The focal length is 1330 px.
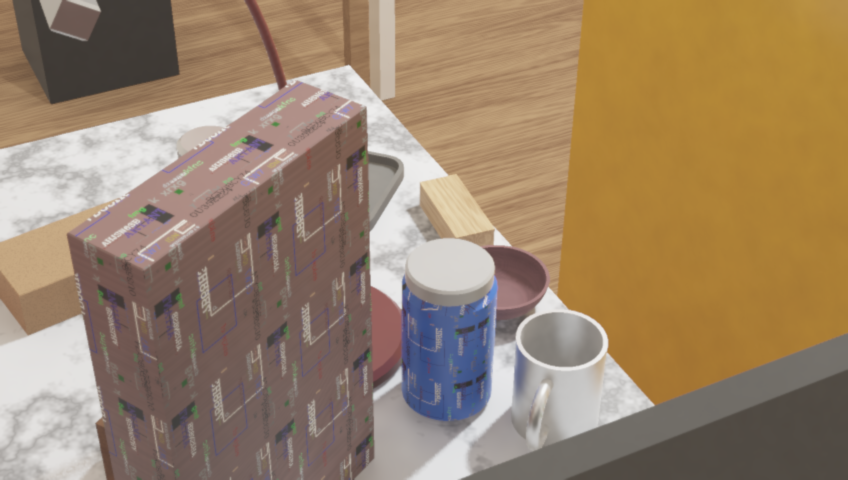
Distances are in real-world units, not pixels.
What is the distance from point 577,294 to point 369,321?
0.938m

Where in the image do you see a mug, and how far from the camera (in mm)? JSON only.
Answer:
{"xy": [557, 389], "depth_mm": 989}

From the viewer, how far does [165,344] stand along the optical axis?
2.411ft

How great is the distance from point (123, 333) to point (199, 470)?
0.118m

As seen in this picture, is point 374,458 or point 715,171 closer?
point 374,458

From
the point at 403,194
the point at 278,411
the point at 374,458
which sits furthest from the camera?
the point at 403,194

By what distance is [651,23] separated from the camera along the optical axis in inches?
58.68

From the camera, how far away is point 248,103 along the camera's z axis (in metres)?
1.424

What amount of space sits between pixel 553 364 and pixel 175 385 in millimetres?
392

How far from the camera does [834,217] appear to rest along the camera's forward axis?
1295 mm

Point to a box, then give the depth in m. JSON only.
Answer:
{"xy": [239, 302], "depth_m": 0.783}

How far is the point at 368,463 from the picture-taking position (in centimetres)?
101.2

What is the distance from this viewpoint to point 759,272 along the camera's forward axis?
143.3 centimetres

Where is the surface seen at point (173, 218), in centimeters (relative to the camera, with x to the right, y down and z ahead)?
(-13.8, -1.2, 73.0)

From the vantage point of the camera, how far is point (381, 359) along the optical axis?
1080mm

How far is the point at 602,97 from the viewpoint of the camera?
163.1 centimetres

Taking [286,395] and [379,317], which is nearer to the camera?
[286,395]

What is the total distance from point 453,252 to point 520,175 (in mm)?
1834

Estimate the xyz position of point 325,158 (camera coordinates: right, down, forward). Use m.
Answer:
(-0.060, -0.049, 0.806)
